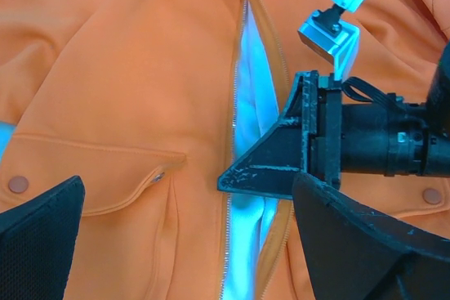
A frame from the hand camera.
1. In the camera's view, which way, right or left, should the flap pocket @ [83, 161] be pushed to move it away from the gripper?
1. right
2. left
2
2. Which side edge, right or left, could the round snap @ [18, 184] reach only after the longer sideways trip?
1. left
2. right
2
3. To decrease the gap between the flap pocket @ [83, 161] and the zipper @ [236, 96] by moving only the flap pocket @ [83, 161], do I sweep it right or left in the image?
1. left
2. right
2
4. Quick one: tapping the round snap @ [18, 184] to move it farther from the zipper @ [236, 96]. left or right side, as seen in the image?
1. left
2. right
2
